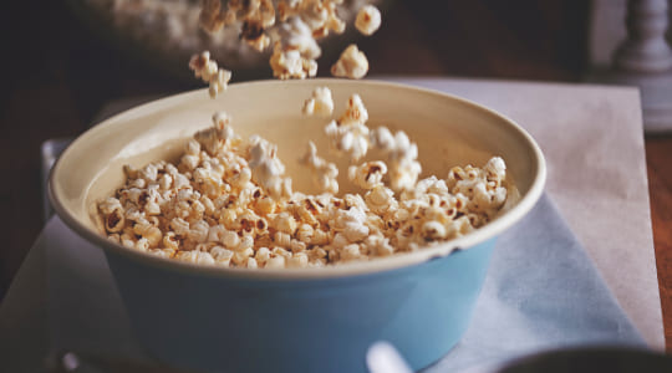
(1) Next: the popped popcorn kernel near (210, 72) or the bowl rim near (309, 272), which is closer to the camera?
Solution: bowl rim
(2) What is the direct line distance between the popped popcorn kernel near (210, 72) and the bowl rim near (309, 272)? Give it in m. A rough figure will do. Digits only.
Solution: 0.19
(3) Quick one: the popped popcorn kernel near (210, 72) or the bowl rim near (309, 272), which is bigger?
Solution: bowl rim
